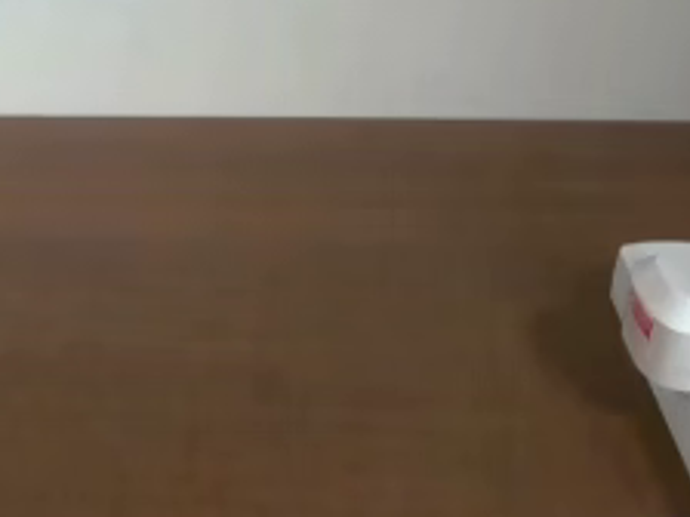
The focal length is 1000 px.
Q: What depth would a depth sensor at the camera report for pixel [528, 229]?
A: About 52.0 centimetres.
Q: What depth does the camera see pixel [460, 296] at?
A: About 46.2 centimetres.
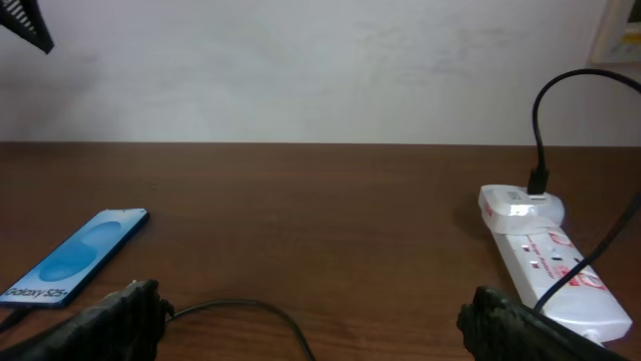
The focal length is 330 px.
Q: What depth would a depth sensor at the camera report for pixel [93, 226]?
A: About 41.7 centimetres.
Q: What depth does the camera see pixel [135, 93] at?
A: About 64.2 centimetres.
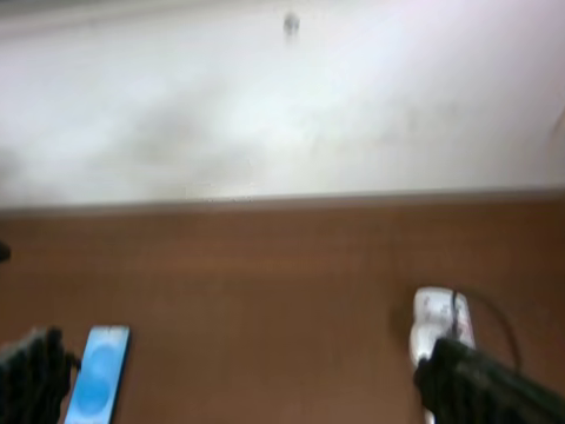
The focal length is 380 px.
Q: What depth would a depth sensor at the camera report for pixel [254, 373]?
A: About 54.8 centimetres.
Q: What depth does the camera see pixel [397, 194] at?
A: About 69.4 centimetres.
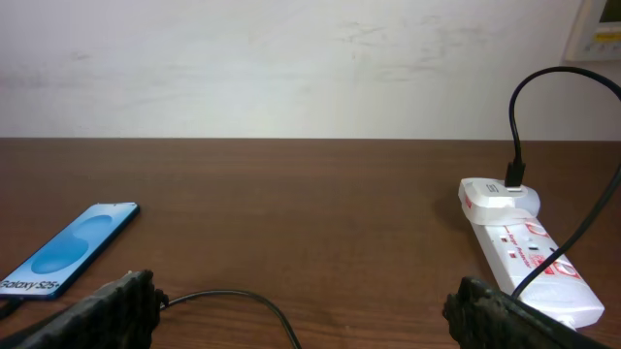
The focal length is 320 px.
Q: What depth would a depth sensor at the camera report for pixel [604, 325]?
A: About 25.9 centimetres.
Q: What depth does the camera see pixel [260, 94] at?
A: About 60.5 centimetres.
